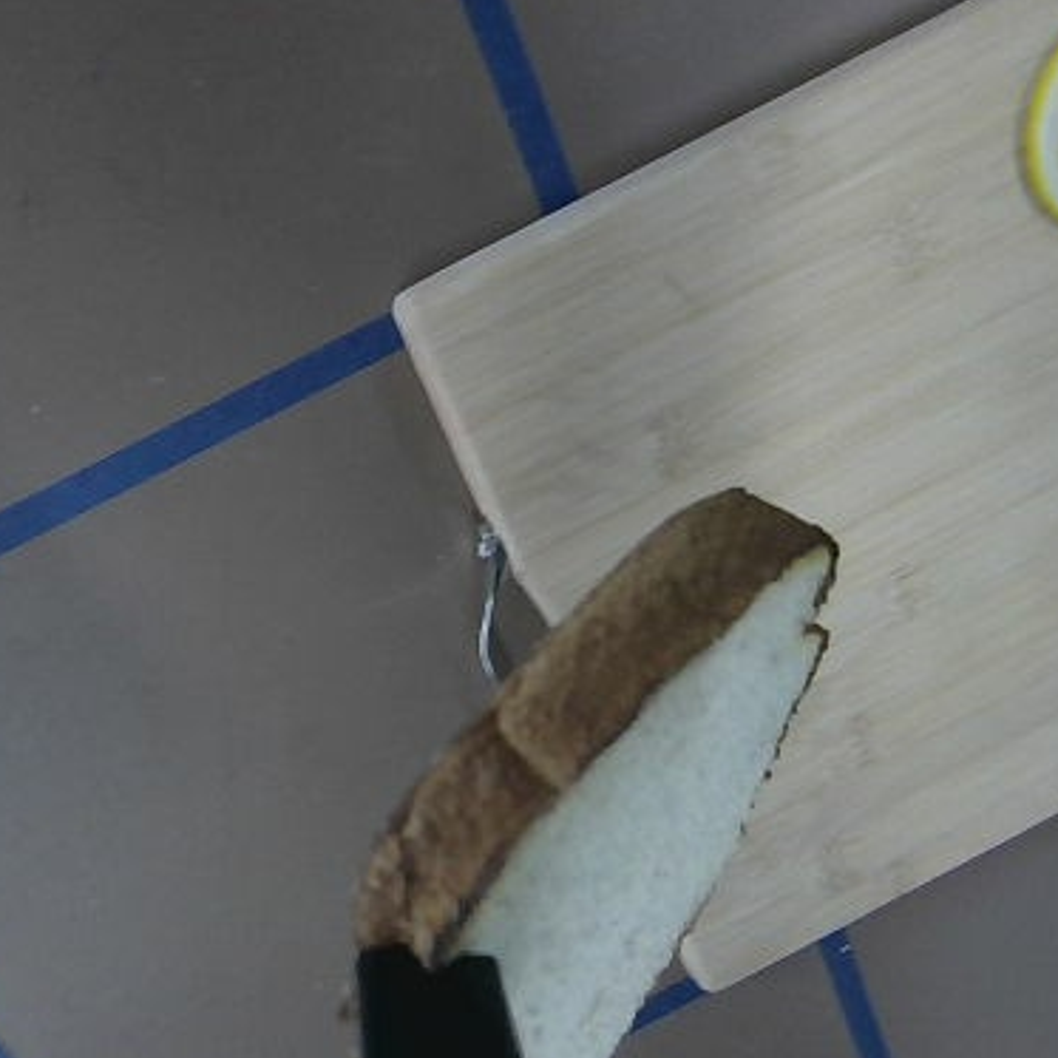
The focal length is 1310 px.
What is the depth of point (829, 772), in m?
0.383
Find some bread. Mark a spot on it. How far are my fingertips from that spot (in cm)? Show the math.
Where the fingertips would meet: pixel (428, 1043), depth ~ 16.0 cm
Bread: pixel (571, 829), depth ~ 15.9 cm
Forward = object depth - fingertip depth = 15.9 - 16.0 = -0.1 cm
Right of the fingertips ~ 1.7 cm
Down from the fingertips ~ -2.6 cm
Straight-line distance = sqrt(forward**2 + right**2 + down**2) = sqrt((-0.1)**2 + 1.7**2 + (-2.6)**2) = 3.1 cm
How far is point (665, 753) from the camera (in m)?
0.166
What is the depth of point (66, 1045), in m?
0.380
